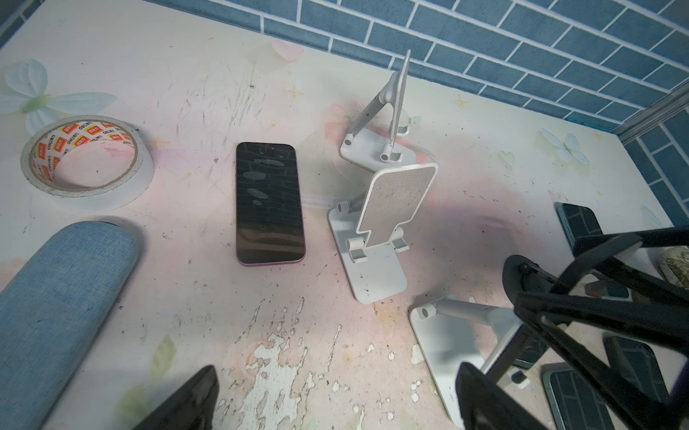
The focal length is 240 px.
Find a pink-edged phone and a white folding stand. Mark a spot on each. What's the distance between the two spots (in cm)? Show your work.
Pink-edged phone: pixel (271, 242), depth ≈ 26.0 cm
White folding stand: pixel (367, 220), depth ≈ 22.7 cm
Offset across the image ≈ 10.1 cm
Depth offset = 26.0 - 22.7 = 3.3 cm
Total distance = sqrt(offset across the image^2 + depth offset^2) = sqrt(10.1^2 + 3.3^2) = 10.6 cm
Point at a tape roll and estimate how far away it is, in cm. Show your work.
Position in the image: (73, 132)
Edge pixels: (64, 118), (109, 209)
Span in pixels = sqrt((109 - 64)^2 + (209 - 118)^2) = 102 px
True span ≈ 9.8 cm
Depth = focal length * true span / span in pixels = 240 * 9.8 / 102 = 23.1 cm
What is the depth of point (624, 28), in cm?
43.5
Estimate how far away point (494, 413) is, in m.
0.069
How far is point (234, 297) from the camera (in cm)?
23.6
